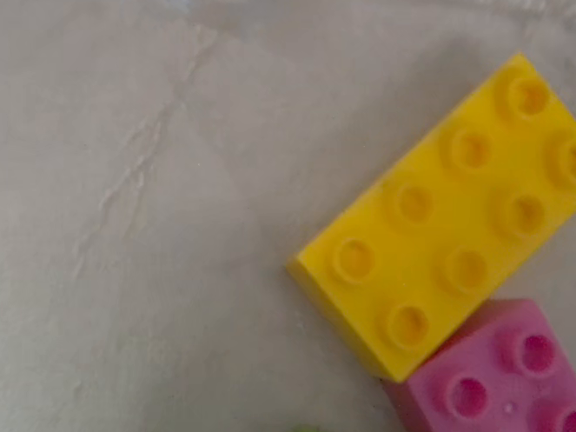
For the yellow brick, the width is 0.03 meters.
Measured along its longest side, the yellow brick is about 0.07 meters.
